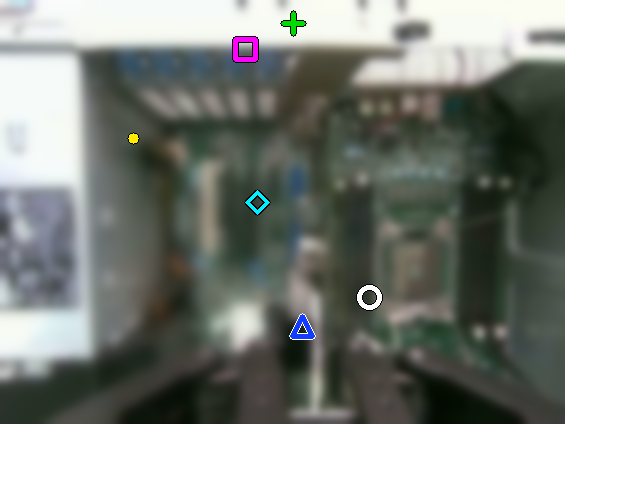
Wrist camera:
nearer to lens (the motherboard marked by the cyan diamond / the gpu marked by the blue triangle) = The gpu
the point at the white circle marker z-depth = 34 centimetres
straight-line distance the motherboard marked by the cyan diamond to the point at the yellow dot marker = 12 centimetres
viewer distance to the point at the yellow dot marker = 25 centimetres
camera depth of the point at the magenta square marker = 20 centimetres
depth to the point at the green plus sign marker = 18 centimetres
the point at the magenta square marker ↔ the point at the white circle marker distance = 25 centimetres
